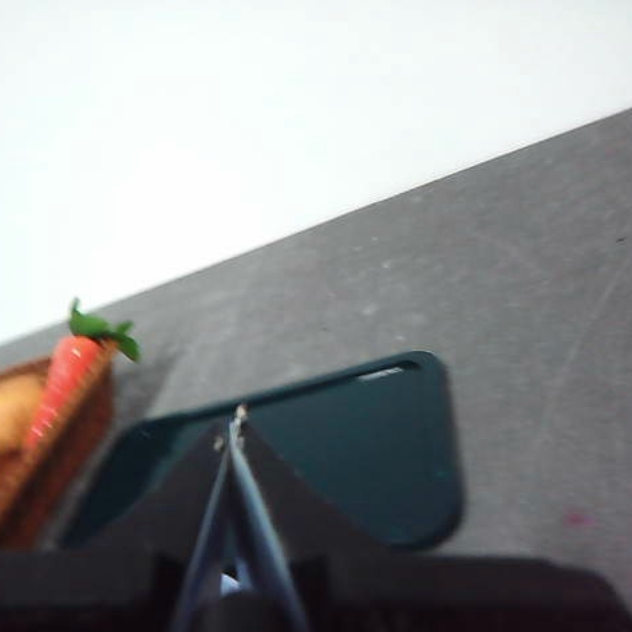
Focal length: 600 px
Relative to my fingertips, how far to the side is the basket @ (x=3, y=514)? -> 0.143 m left to line up with the basket @ (x=3, y=514).
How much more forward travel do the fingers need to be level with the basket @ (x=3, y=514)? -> Around 0.207 m to go.
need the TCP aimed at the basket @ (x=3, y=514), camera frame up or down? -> Needs to go down.
